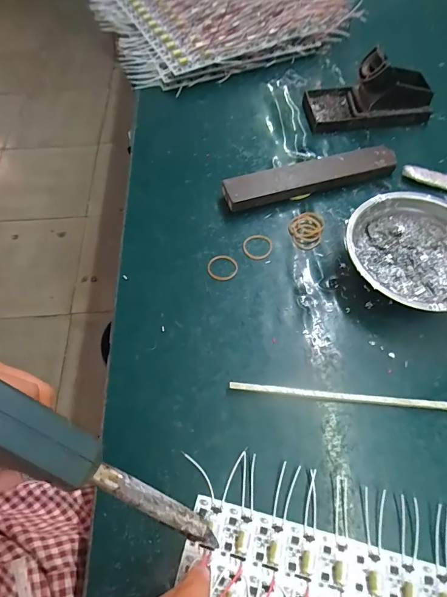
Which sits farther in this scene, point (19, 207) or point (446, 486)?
point (19, 207)

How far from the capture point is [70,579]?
0.970ft

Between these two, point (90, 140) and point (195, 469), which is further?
point (90, 140)

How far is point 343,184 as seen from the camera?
0.403 meters

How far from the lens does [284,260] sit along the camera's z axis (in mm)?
364

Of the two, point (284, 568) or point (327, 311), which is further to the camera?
point (327, 311)

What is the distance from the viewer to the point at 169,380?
0.309 m

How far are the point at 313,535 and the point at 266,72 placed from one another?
545 mm

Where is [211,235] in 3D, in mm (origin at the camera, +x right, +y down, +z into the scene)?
(-13, -67, 383)

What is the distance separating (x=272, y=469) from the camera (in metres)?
0.272

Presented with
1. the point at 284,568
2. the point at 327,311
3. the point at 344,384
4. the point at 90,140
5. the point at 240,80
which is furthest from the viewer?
the point at 90,140

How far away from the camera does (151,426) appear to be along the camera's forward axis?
0.954 ft

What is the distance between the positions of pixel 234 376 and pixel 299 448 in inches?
2.98

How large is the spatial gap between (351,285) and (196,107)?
0.309 meters

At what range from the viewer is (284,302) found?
1.122 feet

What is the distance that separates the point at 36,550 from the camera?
30.5 cm

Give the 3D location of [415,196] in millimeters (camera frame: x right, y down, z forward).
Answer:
(184, -98, 346)

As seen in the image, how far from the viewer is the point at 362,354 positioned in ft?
1.035

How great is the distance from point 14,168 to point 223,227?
145.7 cm

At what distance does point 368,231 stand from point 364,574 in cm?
28.4

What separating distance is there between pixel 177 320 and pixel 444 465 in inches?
9.56

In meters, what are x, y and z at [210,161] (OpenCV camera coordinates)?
(-0.016, -0.164, 0.431)

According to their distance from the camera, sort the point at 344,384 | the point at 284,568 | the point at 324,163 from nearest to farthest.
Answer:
1. the point at 284,568
2. the point at 344,384
3. the point at 324,163
